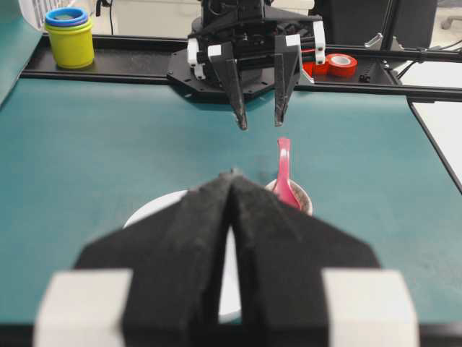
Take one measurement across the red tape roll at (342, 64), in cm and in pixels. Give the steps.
Actual size ≈ 5.1 cm
Edge pixels: (328, 65), (356, 65)
Size in pixels = 356 - 328 = 28 px
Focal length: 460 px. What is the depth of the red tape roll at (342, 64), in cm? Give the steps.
Distance from the camera = focal length * actual size / size in pixels = 460 * 5.1 / 28 = 83.8 cm
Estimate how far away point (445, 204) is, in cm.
54.7
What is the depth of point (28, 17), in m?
0.834
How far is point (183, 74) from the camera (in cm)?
75.9
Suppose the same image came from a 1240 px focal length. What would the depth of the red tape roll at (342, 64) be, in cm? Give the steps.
Distance from the camera = focal length * actual size / size in pixels = 1240 * 5.1 / 28 = 225.9 cm
